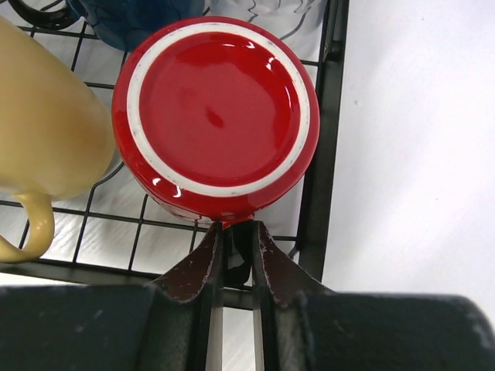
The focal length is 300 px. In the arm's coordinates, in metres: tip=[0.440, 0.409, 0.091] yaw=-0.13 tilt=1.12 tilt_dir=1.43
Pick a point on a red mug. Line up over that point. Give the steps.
Red mug: at (215, 115)
Going straight down, the gripper lands at: (239, 229)
Offset right in the picture ≈ -0.009 m
Offset up in the picture ≈ 0.038 m
Picture right, in the arm's axes = (cos(yaw), sin(yaw)) = (cos(-0.13), sin(-0.13)) = (0.992, -0.130)
Picture up, in the arm's axes = (-sin(yaw), cos(yaw)) = (0.130, 0.992)
Move = offset right · picture right + offset up · picture up = -0.009 · (0.992, -0.130) + 0.038 · (0.130, 0.992) = (-0.004, 0.039) m
Goal = tip + move = (0.440, 0.409) + (-0.004, 0.039) = (0.436, 0.448) m
Distance to move = √((-0.004)² + 0.039²) = 0.039 m
Lined up before the move (within 0.02 m)? 0.039 ≥ 0.02, so no
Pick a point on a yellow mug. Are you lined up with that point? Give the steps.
Yellow mug: at (57, 143)
Going straight down, the gripper lands at: (239, 229)
Offset right in the picture ≈ -0.089 m
Offset up in the picture ≈ 0.040 m
Picture right, in the arm's axes = (cos(yaw), sin(yaw)) = (cos(-0.13), sin(-0.13)) = (0.992, -0.130)
Picture up, in the arm's axes = (-sin(yaw), cos(yaw)) = (0.130, 0.992)
Move = offset right · picture right + offset up · picture up = -0.089 · (0.992, -0.130) + 0.040 · (0.130, 0.992) = (-0.083, 0.051) m
Goal = tip + move = (0.440, 0.409) + (-0.083, 0.051) = (0.357, 0.460) m
Distance to move = √((-0.083)² + 0.051²) = 0.097 m
Lined up (within 0.02 m)? 0.097 ≥ 0.02, so no
